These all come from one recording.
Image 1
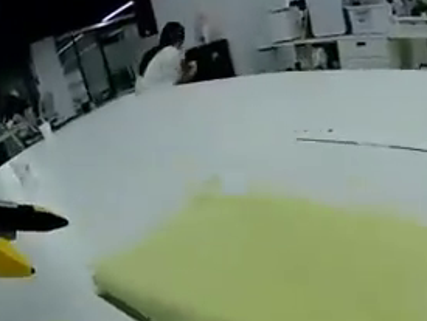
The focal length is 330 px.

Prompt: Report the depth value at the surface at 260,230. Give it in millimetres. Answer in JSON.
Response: {"estimate_mm": 364}

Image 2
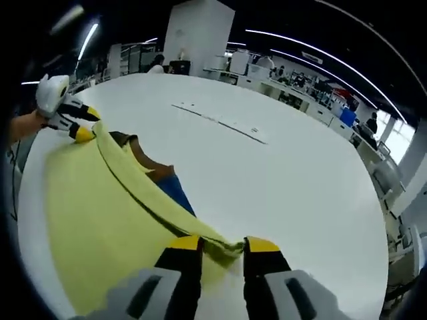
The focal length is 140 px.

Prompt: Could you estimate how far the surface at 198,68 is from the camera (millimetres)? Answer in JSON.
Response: {"estimate_mm": 2061}

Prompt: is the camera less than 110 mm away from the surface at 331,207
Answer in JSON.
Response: {"estimate": false}

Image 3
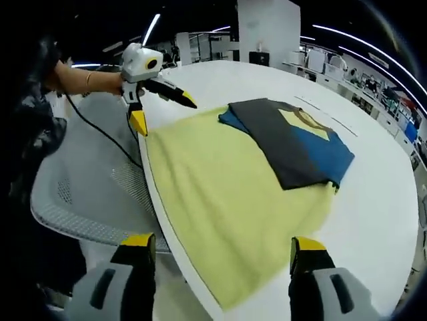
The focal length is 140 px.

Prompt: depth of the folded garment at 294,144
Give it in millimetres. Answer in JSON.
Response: {"estimate_mm": 254}

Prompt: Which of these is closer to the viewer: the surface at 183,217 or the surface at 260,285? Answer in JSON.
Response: {"estimate": "surface at 260,285"}

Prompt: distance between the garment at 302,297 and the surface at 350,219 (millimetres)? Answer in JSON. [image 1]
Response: {"estimate_mm": 121}

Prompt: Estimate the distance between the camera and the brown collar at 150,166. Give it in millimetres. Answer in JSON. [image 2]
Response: {"estimate_mm": 181}

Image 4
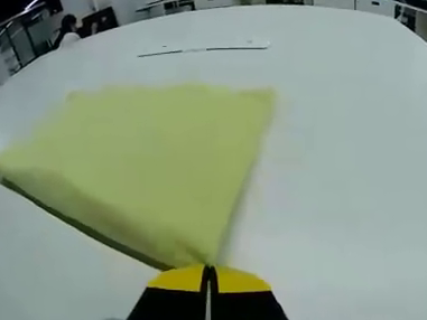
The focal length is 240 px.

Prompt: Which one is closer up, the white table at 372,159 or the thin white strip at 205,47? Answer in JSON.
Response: {"estimate": "white table"}

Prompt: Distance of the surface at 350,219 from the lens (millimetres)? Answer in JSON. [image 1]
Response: {"estimate_mm": 335}

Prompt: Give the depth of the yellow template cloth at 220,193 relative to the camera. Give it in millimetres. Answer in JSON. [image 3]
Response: {"estimate_mm": 195}

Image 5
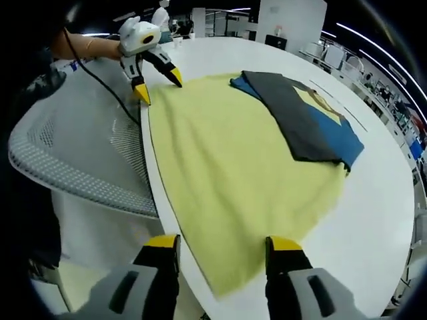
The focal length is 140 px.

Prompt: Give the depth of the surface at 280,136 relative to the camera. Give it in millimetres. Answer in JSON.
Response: {"estimate_mm": 188}

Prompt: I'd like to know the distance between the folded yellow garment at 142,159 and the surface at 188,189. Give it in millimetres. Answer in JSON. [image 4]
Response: {"estimate_mm": 59}

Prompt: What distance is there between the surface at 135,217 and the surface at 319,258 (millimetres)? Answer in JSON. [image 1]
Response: {"estimate_mm": 297}

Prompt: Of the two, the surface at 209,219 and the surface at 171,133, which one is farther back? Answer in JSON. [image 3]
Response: {"estimate": "surface at 171,133"}

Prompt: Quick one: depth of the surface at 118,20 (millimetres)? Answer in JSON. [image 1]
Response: {"estimate_mm": 5840}

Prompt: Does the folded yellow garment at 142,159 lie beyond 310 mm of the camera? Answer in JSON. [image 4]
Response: {"estimate": false}

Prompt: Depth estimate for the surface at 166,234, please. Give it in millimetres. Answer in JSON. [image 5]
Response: {"estimate_mm": 120}

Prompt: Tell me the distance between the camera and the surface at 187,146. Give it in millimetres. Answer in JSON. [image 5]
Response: {"estimate_mm": 171}

